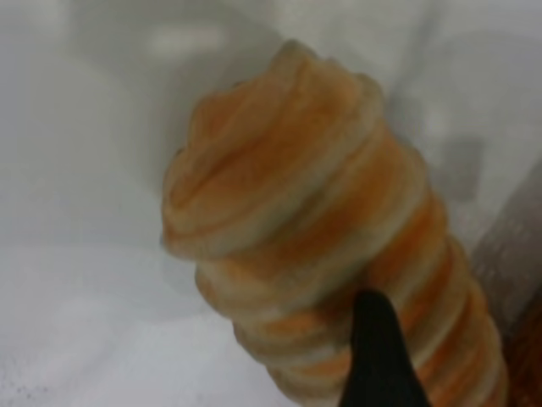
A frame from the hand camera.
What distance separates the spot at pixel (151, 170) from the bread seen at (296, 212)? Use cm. They're about 3.8 centimeters apart.
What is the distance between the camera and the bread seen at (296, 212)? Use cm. Around 10.2 centimeters.
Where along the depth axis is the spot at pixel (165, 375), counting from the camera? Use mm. I'd say 134 millimeters.
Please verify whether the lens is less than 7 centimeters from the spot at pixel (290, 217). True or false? False.
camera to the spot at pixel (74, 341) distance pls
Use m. It's about 0.123 meters away.
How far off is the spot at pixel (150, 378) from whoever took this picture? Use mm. Its depth is about 133 millimeters.
